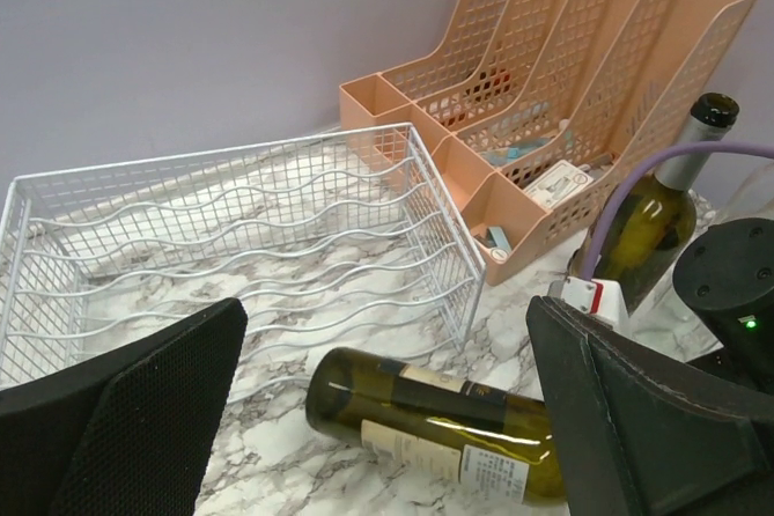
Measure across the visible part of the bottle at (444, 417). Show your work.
Physical size ~ 6.8 cm
Edge pixels: (429, 471), (456, 379)
Size in the image = sqrt((456 - 429)**2 + (471 - 379)**2) = 96 px
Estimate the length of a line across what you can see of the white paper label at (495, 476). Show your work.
Physical size ~ 4.4 cm
Edge pixels: (461, 468), (525, 484)
Size in the image = sqrt((525 - 461)**2 + (484 - 468)**2) = 66 px
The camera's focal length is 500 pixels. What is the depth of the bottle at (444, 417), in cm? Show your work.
Depth = focal length * physical size / size in the image = 500 * 6.8 / 96 = 35.4 cm
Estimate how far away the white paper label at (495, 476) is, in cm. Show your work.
Depth = focal length * physical size / size in the image = 500 * 4.4 / 66 = 33.3 cm
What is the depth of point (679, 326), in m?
0.564
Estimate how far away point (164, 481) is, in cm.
10.0
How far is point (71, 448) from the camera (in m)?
0.072
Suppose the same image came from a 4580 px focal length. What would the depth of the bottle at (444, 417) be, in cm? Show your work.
Depth = focal length * physical size / size in the image = 4580 * 6.8 / 96 = 324.4 cm
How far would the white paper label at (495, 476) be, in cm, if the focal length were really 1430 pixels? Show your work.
Depth = focal length * physical size / size in the image = 1430 * 4.4 / 66 = 95.3 cm
